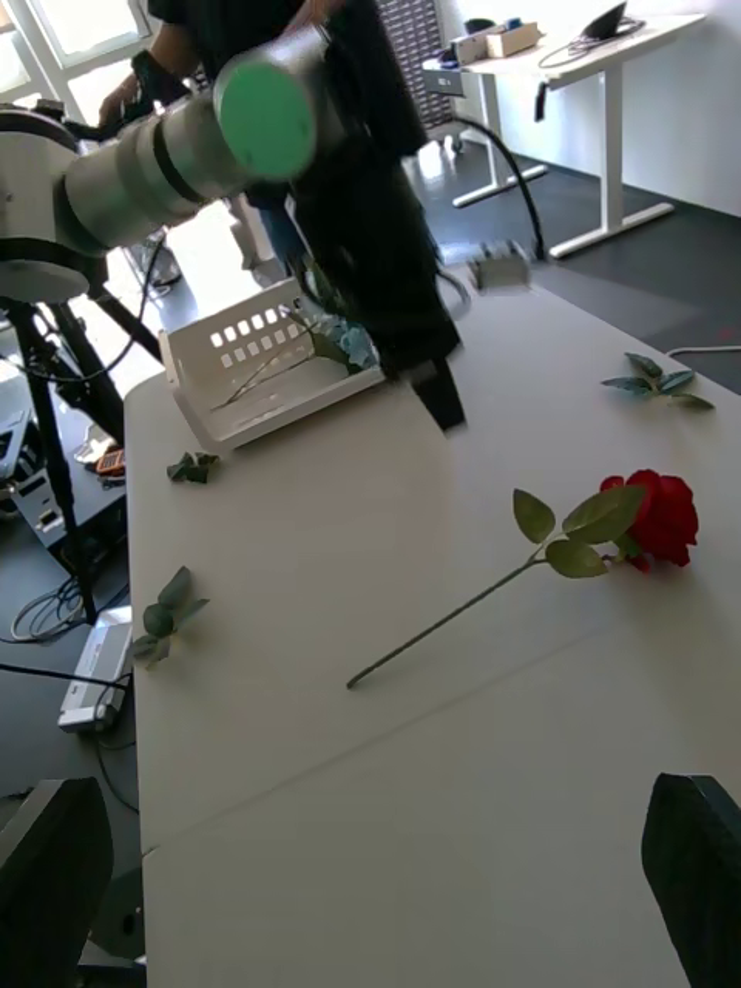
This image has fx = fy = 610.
The breadth of the dark leaf at column 533, row 519 is about 30 millimetres.
Taking depth into account, the dark leaf at column 533, row 519 and the stem at column 531, row 561 are 52 millimetres apart.
The longest side of the dark leaf at column 533, row 519 is approximately 47 millimetres.
From where the picture was taken, the dark leaf at column 533, row 519 is about 540 millimetres away.
